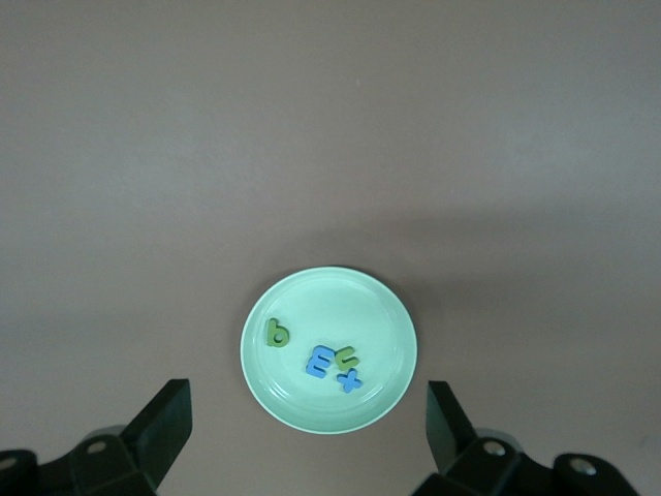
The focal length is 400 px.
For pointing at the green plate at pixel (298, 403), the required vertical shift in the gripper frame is down.
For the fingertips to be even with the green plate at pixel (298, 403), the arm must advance 31 centimeters.
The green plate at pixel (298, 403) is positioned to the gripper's left.
